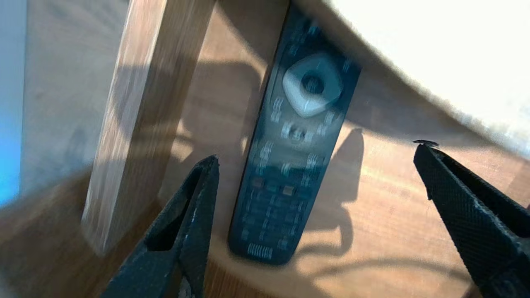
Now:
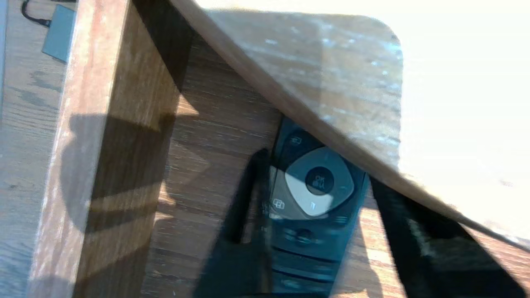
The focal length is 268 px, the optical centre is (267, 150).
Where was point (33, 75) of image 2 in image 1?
out of view
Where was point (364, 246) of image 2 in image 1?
[354, 155]
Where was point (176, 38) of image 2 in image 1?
out of view
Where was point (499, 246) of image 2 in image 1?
hidden
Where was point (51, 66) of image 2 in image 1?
out of view
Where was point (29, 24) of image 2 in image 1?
out of view
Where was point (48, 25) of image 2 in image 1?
out of view
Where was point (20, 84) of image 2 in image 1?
out of view
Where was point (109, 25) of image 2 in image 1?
out of view
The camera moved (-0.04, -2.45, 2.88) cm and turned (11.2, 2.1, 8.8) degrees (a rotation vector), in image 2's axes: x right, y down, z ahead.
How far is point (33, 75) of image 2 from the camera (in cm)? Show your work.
Same point in image 1: out of view, so can't triangulate
Depth ≈ 58.4 cm
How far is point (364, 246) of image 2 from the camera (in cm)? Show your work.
Same point in image 1: (354, 155)
Lens distortion: small
Corrected for the turn = (354, 155) rotated by (-11.2, -2.1, -8.8) degrees = (349, 195)
Parallax in y = 195 - 246 = -51 px
Pixels from centre = 195 - 150 = 45 px
Depth = (focal length · move down - pixels from centre · move ahead) / parallax = (268 · (-2.45) - 45 · 2.88) / (-51) = (-656.6 - 129.6) / (-51) = -786.2 / (-51) = 15.4 cm
